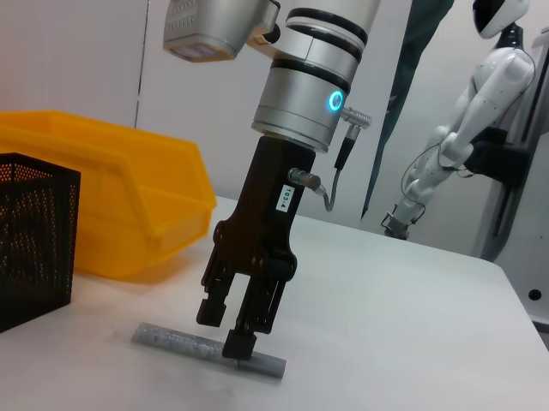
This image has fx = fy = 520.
Between the surface at (x=506, y=64) and the surface at (x=103, y=363), the greater distance from the camera belongs to the surface at (x=506, y=64).
The range from the camera to the surface at (x=336, y=88) is 32.2 cm.
The depth of the glue @ (x=172, y=342) is 37.8 cm.
The distance between the lens and the pen holder @ (x=34, y=244) is 37.5 cm.
The distance of the glue @ (x=172, y=342) from the pen holder @ (x=34, y=244) is about 12.0 cm.
The depth offset of the surface at (x=524, y=78) relative to the surface at (x=360, y=249) is 98.7 cm.
Seen from the camera, the surface at (x=308, y=97) lies at a depth of 31.6 cm.
The surface at (x=153, y=371) is at a depth of 35.7 cm.
